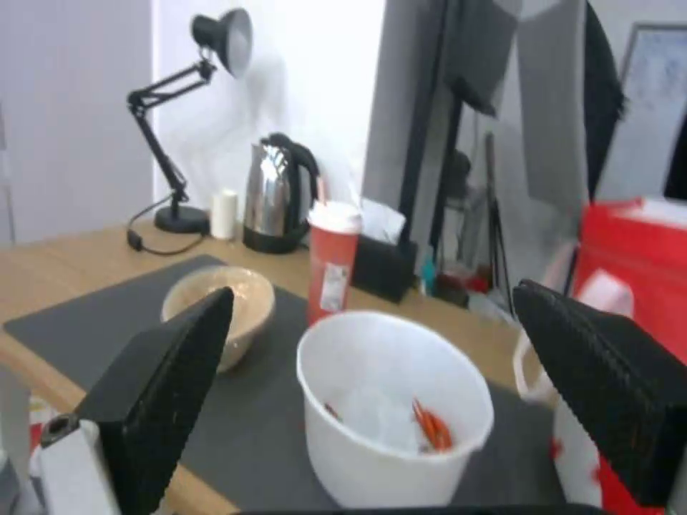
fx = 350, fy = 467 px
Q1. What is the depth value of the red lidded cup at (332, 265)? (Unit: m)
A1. 0.545 m

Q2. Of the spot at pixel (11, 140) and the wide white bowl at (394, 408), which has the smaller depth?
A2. the wide white bowl at (394, 408)

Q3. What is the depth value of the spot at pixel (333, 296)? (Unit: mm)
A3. 561 mm

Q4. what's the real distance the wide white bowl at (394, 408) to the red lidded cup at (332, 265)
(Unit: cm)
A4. 18.6 cm

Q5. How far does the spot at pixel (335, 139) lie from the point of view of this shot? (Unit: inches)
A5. 38.0 in

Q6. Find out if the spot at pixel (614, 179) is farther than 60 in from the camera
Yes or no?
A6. yes

